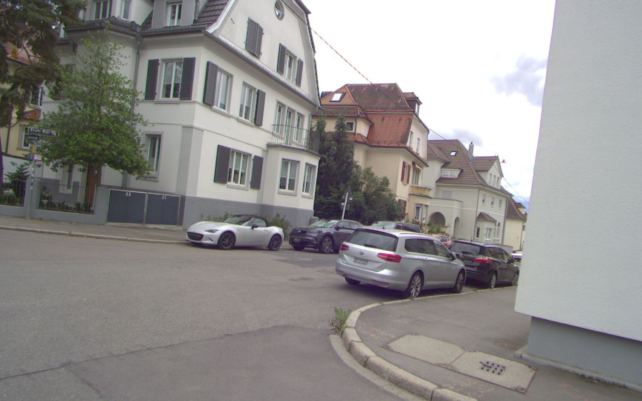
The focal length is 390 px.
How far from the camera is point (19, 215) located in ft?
45.3

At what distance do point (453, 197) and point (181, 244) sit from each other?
4432cm

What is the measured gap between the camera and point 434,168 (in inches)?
2080

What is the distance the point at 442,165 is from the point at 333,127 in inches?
982

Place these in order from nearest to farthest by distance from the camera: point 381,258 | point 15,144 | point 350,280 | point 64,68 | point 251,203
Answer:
1. point 381,258
2. point 350,280
3. point 64,68
4. point 251,203
5. point 15,144

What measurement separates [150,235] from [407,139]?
24281 mm

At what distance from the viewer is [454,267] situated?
10.1m

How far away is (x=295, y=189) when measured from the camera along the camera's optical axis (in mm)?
22460

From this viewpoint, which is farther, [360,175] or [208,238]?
[360,175]

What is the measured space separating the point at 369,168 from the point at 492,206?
28.8 m

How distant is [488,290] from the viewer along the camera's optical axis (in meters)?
11.4

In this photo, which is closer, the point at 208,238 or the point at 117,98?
the point at 208,238

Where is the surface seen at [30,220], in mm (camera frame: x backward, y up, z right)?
(-13702, -658, -9693)

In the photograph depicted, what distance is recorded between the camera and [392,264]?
26.1 feet

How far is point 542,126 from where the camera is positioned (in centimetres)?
448

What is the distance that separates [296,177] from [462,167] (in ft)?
123

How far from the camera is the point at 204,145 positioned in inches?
707

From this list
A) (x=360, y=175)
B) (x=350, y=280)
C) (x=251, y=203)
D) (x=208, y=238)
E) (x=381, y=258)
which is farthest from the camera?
(x=360, y=175)

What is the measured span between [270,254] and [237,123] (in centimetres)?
859

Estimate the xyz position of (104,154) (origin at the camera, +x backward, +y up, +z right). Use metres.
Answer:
(-14.30, 1.57, -7.61)

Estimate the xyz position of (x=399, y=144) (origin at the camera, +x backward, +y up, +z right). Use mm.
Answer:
(-33352, 4611, 6785)

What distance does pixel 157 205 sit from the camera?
16283mm
